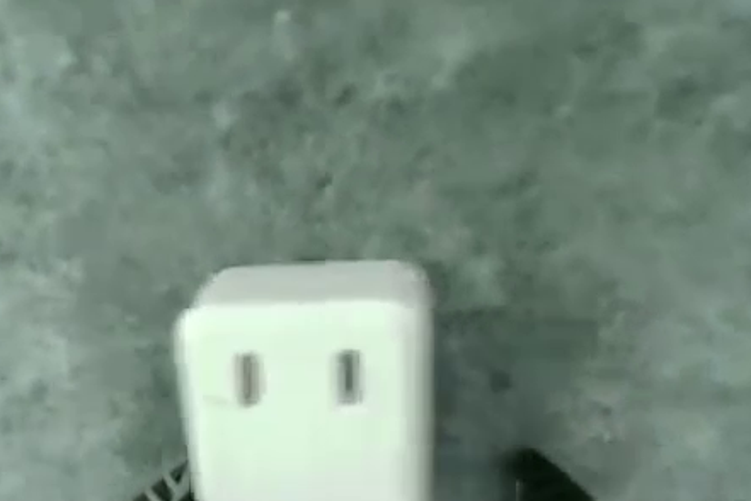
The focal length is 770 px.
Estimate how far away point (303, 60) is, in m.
0.10
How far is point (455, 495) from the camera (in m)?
0.12
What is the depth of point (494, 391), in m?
0.12
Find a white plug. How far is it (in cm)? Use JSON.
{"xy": [303, 360], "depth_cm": 9.4}
